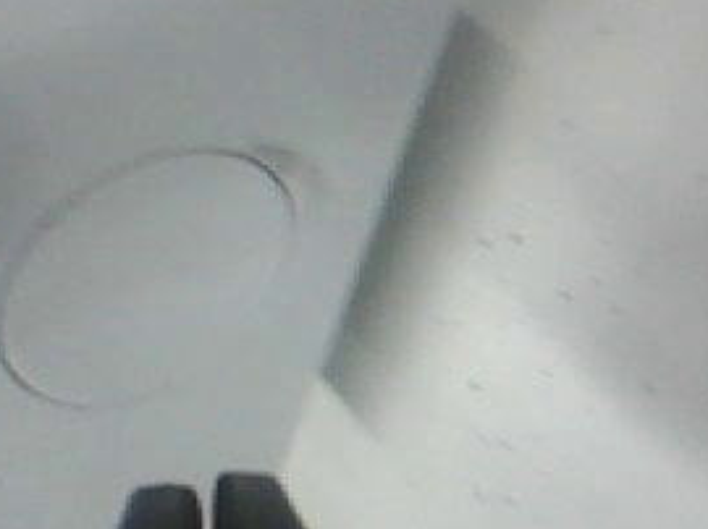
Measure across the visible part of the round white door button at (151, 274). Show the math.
Physical size ≈ 3.5 cm
Edge pixels: (29, 389), (266, 168)
Size in pixels = √((266 − 29)² + (389 − 168)²) = 324 px
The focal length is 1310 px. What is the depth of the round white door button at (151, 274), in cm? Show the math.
Depth = focal length × physical size ÷ size in pixels = 1310 × 3.5 ÷ 324 = 14.2 cm
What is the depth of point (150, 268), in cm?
13.7
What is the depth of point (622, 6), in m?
0.134
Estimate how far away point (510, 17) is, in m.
0.150
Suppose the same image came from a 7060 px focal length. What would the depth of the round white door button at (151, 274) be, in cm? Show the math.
Depth = focal length × physical size ÷ size in pixels = 7060 × 3.5 ÷ 324 = 76.3 cm
